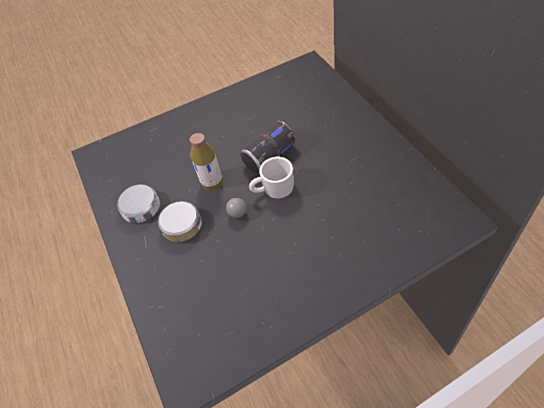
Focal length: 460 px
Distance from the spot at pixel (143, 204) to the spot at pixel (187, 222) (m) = 0.115
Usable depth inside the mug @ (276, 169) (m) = 0.052
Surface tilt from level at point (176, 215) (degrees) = 0
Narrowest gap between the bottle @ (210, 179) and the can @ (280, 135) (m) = 0.055
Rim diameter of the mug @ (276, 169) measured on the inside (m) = 0.063
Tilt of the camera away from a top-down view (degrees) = 36
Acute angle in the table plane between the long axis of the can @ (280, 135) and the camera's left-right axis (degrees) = 46
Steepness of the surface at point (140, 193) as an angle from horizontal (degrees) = 0
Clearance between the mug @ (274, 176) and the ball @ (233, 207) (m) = 0.028
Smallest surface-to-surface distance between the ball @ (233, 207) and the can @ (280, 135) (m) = 0.085
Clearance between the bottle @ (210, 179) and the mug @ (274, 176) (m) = 0.080
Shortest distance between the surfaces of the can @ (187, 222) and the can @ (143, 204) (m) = 0.027
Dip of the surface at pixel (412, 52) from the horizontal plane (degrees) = 90
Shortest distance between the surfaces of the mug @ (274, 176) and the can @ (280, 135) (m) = 0.011
